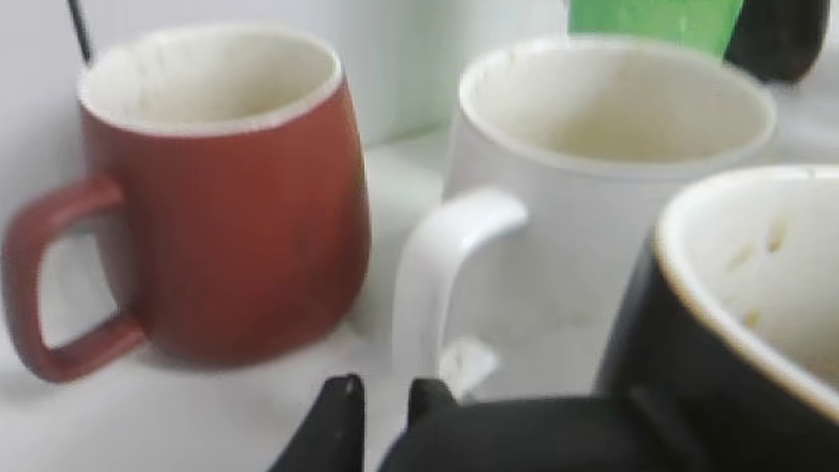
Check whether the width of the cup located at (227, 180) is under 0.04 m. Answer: no
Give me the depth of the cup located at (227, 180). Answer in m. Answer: ~0.192 m
